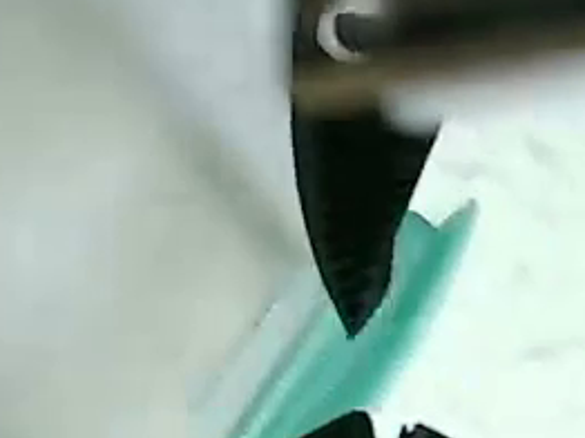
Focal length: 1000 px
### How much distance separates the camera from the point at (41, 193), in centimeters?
Close to 26.9 centimeters.

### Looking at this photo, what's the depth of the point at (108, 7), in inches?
It's 11.1 inches away.

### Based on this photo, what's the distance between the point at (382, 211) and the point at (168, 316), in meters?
Looks like 0.146 meters.

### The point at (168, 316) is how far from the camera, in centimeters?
It's about 28.4 centimeters away.

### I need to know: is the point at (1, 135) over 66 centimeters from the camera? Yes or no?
no

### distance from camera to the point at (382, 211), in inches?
It's roughly 5.8 inches from the lens.

